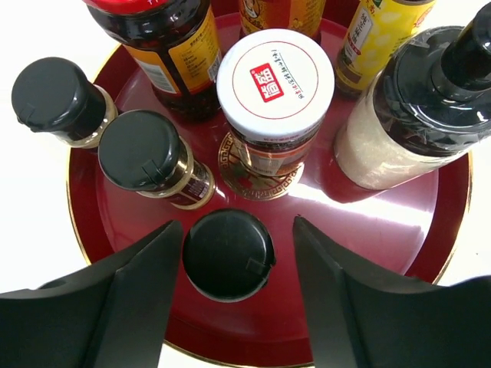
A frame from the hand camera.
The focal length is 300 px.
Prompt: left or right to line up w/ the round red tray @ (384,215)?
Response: Right.

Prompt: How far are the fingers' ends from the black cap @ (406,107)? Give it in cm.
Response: About 9.5 cm.

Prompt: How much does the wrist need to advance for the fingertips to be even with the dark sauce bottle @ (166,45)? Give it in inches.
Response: About 3.1 in.

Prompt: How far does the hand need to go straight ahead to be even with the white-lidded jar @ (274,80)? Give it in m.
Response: About 0.061 m.

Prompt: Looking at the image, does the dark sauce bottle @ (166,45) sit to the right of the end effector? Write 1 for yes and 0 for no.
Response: 0

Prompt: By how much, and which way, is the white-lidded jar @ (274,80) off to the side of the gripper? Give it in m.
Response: Right 0.020 m.

